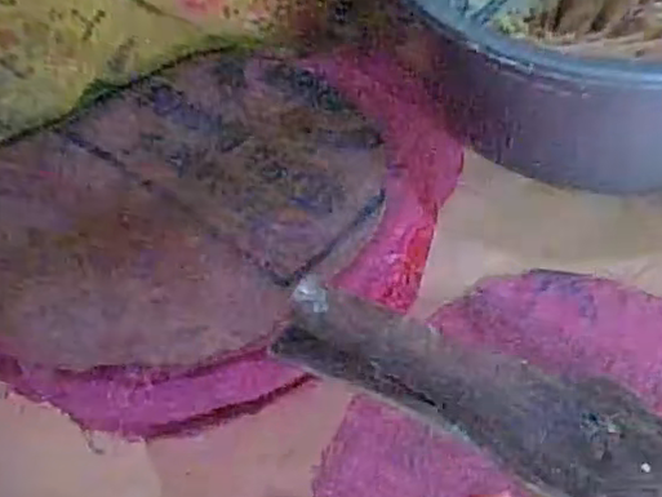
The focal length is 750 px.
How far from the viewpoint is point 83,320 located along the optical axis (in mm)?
622

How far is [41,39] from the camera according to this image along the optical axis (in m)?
0.75

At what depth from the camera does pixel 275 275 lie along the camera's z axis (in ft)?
2.02

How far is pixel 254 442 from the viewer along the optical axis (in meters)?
0.55

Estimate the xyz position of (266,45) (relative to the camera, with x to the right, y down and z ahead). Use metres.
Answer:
(-0.055, -0.202, 0.814)

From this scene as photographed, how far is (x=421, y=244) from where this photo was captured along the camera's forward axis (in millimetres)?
628

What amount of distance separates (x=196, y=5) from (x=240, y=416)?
1.295ft

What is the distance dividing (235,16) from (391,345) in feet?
1.68

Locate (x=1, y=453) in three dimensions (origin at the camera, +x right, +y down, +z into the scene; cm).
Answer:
(-44.9, 29.9, 119.6)

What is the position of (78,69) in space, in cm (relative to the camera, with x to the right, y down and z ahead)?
(-21.9, -16.1, 78.2)

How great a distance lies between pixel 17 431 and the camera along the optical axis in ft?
3.95

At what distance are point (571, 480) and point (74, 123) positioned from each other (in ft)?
2.08

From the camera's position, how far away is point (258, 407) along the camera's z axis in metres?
0.56

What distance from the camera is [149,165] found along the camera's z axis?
29.31 inches

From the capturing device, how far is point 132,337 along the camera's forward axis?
60.1 cm
